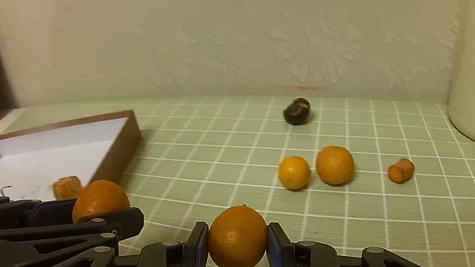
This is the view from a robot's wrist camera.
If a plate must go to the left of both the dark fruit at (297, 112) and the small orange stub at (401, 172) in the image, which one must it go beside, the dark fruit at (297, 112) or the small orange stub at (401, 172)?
the dark fruit
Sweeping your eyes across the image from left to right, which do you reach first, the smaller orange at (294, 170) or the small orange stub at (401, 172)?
the smaller orange
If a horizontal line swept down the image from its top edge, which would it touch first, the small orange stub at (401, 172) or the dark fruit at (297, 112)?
the dark fruit
